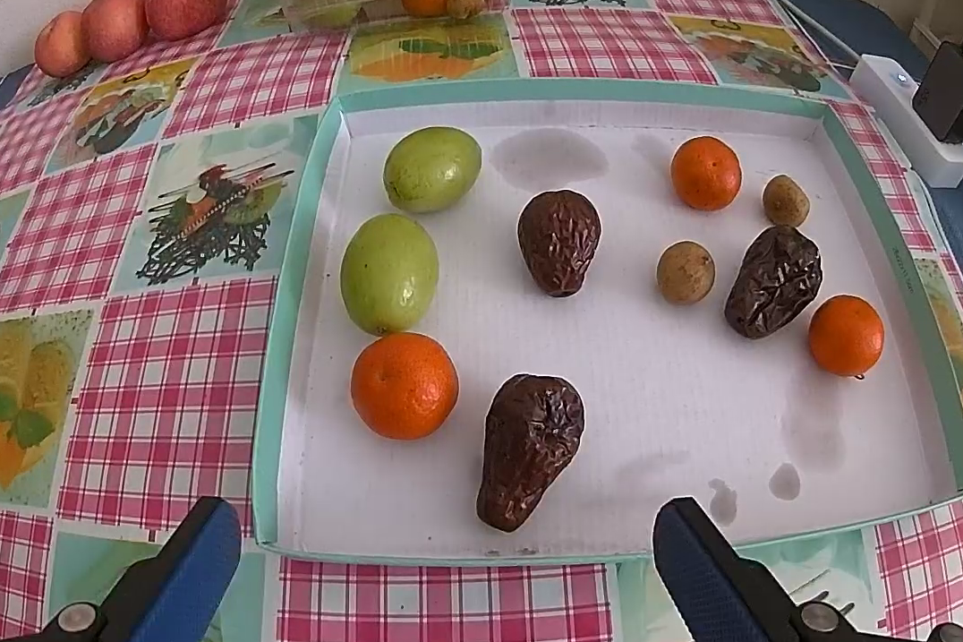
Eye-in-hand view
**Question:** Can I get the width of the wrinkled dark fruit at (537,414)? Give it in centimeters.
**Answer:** approximately 3 cm

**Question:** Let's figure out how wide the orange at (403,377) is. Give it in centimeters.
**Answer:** approximately 4 cm

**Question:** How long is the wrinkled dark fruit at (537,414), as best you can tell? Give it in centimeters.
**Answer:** approximately 5 cm

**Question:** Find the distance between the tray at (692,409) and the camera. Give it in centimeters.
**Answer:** approximately 20 cm

